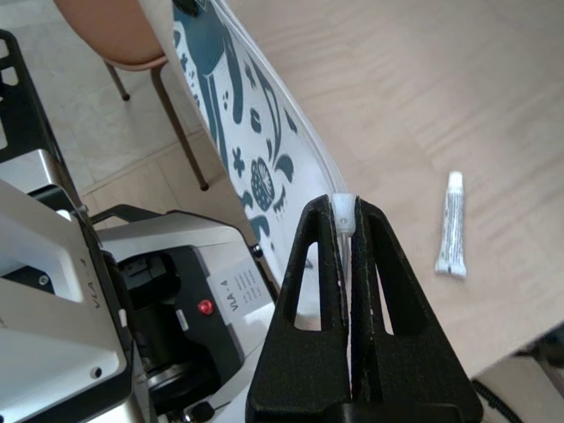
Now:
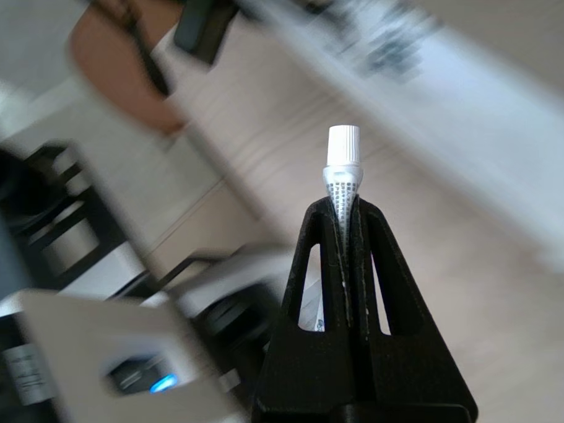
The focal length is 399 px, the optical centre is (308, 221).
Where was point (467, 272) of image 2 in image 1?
[403, 216]
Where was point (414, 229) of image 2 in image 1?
[360, 167]
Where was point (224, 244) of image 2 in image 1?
[158, 209]
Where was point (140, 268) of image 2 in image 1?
[57, 178]
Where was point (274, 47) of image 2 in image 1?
out of view
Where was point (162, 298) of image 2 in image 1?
[74, 215]
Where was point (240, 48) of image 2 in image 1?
out of view
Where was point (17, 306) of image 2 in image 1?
out of view
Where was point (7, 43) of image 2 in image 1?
out of view
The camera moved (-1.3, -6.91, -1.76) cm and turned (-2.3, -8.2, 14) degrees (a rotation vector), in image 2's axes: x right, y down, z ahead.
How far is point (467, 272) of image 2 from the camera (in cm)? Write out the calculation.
Same point in image 1: (403, 216)
Lens distortion: small
Corrected for the turn = (403, 216) rotated by (2.3, 8.2, -14) degrees = (459, 168)
Disparity in y = 168 - 272 = -104 px
Pixels from centre = 168 - 221 = -53 px
Depth = (focal length * move down - pixels from centre * move ahead) / disparity = (399 * (-6.91) - (-53) * (-1.76)) / (-104) = (-2757.09 - 93.28) / (-104) = -2850.37 / (-104) = 27.4 cm
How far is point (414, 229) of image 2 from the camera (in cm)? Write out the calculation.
Same point in image 1: (360, 167)
Lens distortion: small
Corrected for the turn = (360, 167) rotated by (2.3, 8.2, -14) degrees = (402, 131)
Disparity in y = 131 - 229 = -98 px
Pixels from centre = 131 - 221 = -90 px
Depth = (focal length * move down - pixels from centre * move ahead) / disparity = (399 * (-6.91) - (-90) * (-1.76)) / (-98) = (-2757.09 - 158.4) / (-98) = -2915.49 / (-98) = 29.7 cm
